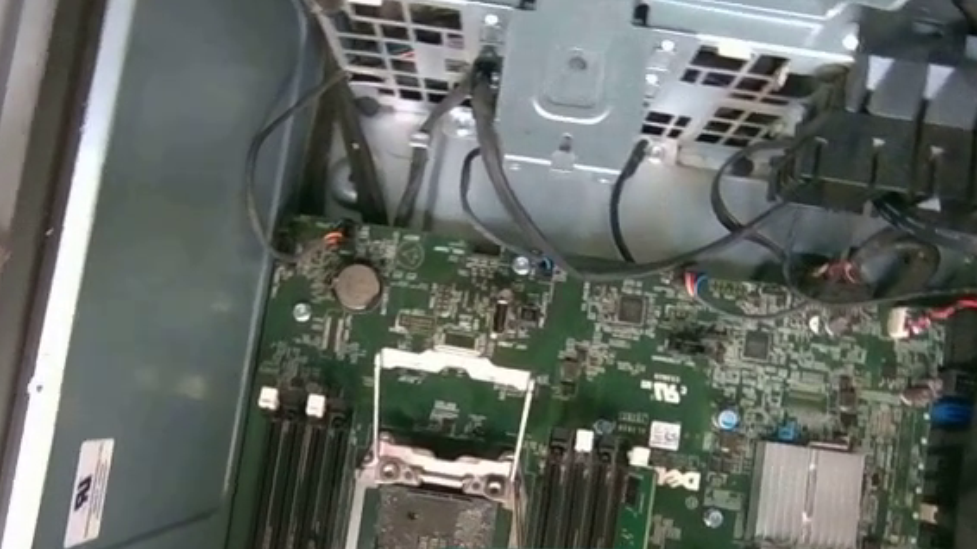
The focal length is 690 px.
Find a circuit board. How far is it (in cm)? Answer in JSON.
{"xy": [706, 403], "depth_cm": 30.5}
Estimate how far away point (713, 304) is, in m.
0.31
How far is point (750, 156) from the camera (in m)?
0.33
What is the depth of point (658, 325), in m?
0.31
